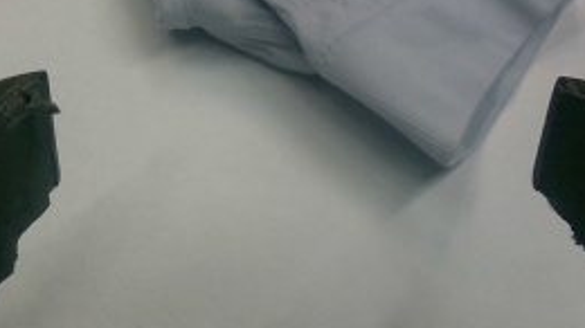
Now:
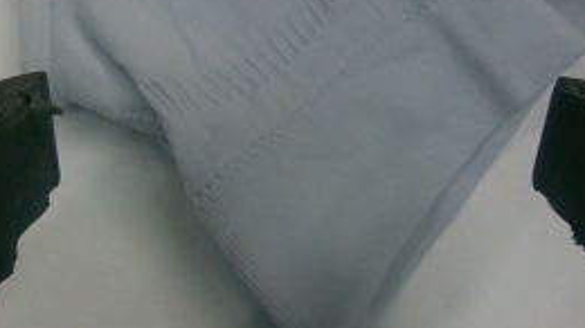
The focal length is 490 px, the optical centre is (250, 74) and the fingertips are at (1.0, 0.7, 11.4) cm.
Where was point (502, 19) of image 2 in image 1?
out of view
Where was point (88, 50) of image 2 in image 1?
out of view
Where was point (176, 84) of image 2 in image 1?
out of view
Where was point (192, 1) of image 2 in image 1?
out of view
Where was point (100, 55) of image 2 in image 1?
out of view
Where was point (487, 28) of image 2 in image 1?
out of view
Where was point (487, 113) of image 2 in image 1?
[518, 25]
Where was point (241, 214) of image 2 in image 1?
[359, 62]
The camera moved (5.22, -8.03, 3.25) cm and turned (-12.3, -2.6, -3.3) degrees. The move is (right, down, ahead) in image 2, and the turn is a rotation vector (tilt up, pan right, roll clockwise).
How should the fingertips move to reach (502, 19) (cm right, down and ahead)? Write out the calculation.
Match in image 1: out of view, so can't triangulate
Estimated depth ≈ 19.3 cm
Right of the camera = (x - centre x) * depth / focal length = (502 - 250) * 19.3 / 490 = 9.9 cm
Down from the camera = (y - centre y) * depth / focal length = (19 - 74) * 19.3 / 490 = -2.2 cm
Offset = (right, down, depth) - fingertips = (9.9, -2.2, 19.3) - (1.0, 0.7, 11.4) = (8.9, -2.9, 7.9) cm
Would closing now pinch that exact spot? no
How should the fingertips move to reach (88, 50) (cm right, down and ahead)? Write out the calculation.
Match in image 1: out of view, so can't triangulate
Estimated depth ≈ 17.3 cm
Right of the camera = (x - centre x) * depth / focal length = (88 - 250) * 17.3 / 490 = -5.7 cm
Down from the camera = (y - centre y) * depth / focal length = (50 - 74) * 17.3 / 490 = -0.8 cm
Offset = (right, down, depth) - fingertips = (-5.7, -0.8, 17.3) - (1.0, 0.7, 11.4) = (-6.7, -1.5, 5.9) cm
Would closing now pinch that exact spot? no
